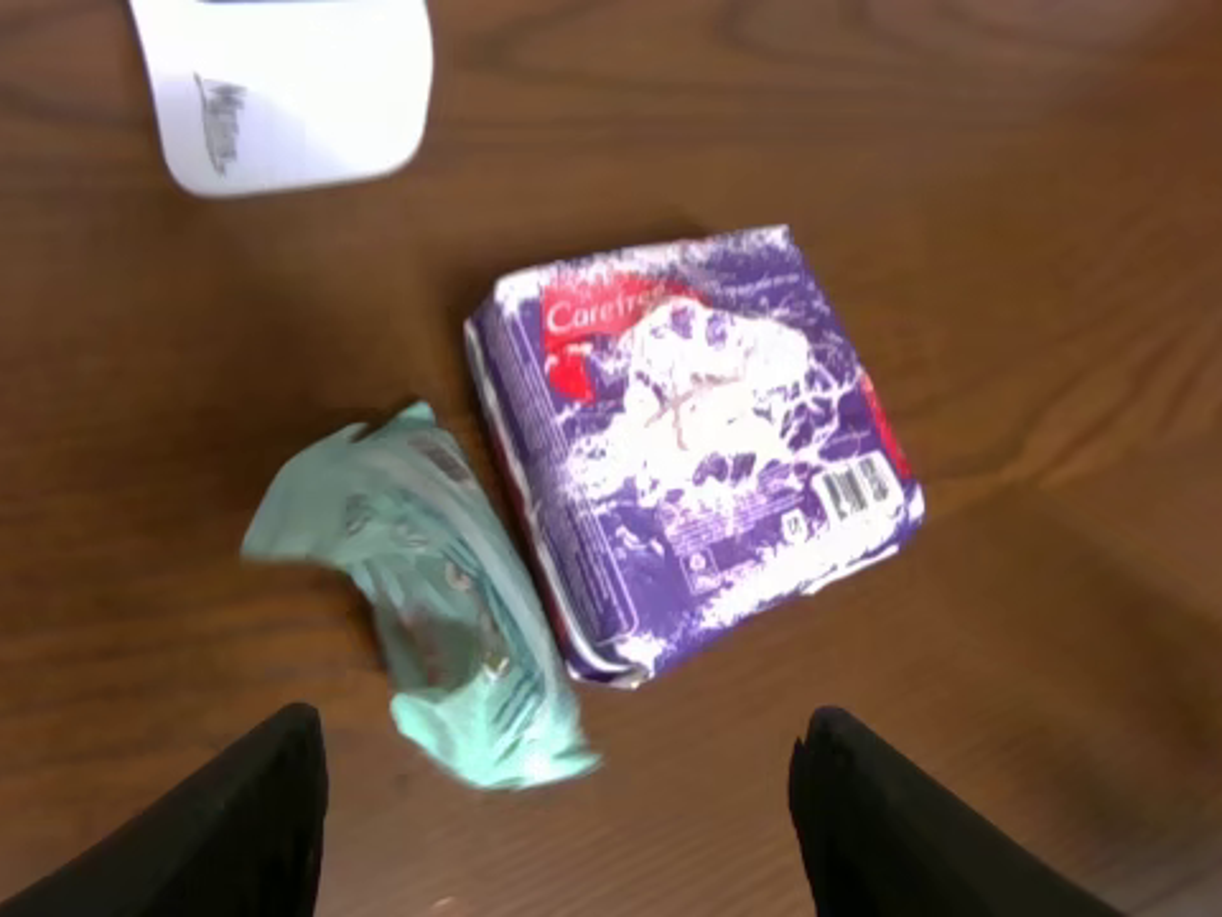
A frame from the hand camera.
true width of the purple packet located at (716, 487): 12 cm.
